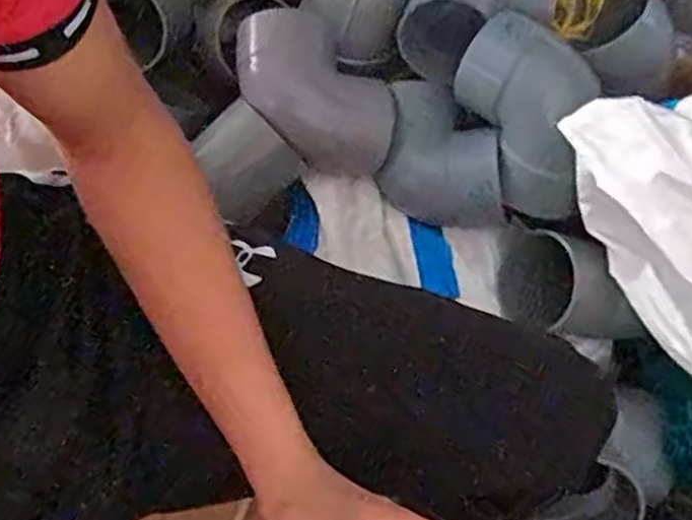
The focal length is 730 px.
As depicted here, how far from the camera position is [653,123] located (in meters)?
0.699

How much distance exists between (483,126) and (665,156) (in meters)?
0.229

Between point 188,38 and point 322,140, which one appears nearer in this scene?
point 322,140

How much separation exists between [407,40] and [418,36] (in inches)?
0.64

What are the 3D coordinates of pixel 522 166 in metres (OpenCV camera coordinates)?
(0.200, -0.107, 0.828)

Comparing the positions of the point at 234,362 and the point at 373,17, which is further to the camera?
the point at 373,17

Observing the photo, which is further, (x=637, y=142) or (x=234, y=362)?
(x=637, y=142)

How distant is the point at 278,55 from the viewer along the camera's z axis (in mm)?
851

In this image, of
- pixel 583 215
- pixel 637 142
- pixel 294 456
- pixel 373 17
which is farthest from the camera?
pixel 373 17

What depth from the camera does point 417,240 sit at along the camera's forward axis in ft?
3.047

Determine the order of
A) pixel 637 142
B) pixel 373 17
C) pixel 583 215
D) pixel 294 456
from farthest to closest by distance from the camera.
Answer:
1. pixel 373 17
2. pixel 583 215
3. pixel 637 142
4. pixel 294 456

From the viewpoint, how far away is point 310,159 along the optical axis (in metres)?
0.882

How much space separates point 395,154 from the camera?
0.854 m

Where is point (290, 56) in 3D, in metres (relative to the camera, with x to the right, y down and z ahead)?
(-0.066, -0.242, 0.851)

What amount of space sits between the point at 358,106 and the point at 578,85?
0.796ft

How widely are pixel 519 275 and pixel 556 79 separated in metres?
0.239

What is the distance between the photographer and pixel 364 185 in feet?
3.027

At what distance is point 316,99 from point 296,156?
0.077 meters

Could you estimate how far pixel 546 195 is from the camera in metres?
0.836

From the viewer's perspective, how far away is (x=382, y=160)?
849 mm

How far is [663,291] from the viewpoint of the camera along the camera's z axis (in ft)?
2.572

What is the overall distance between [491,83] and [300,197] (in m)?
0.268

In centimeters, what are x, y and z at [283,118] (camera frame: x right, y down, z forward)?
(-7.4, -16.9, 85.8)
